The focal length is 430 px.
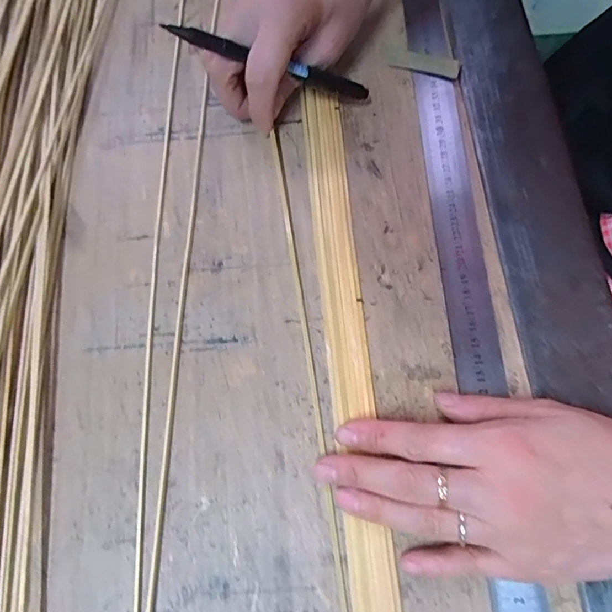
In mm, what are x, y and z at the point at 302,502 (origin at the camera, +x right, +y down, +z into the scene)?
(-2, 107, 230)

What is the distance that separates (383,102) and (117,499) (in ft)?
1.01

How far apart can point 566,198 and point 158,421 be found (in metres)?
0.29

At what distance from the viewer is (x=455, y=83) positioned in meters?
0.31

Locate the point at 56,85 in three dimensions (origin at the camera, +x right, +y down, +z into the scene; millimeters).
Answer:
(-180, -159, 306)

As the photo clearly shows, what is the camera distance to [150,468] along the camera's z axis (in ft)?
0.78

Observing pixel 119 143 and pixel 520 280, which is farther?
pixel 119 143

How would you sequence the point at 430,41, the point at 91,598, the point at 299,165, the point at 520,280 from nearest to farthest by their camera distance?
the point at 91,598, the point at 520,280, the point at 299,165, the point at 430,41

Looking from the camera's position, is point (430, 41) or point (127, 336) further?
point (430, 41)

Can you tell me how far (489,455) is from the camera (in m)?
0.20

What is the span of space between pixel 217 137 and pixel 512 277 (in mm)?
218

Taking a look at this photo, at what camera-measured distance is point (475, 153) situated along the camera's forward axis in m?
0.29

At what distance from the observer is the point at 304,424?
0.795 ft

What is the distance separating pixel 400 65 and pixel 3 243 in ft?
0.97

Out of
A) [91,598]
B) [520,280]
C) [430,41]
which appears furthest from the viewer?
[430,41]

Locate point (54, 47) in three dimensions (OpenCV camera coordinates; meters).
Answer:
(-0.186, -0.191, 0.314)

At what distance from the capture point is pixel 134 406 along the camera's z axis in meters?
0.25

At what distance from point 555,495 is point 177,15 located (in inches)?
16.08

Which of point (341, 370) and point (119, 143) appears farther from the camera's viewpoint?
point (119, 143)

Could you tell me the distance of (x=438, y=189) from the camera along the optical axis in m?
0.28

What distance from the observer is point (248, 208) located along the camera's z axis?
28.5cm

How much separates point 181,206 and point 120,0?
0.20 metres

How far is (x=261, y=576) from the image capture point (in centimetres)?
21.9
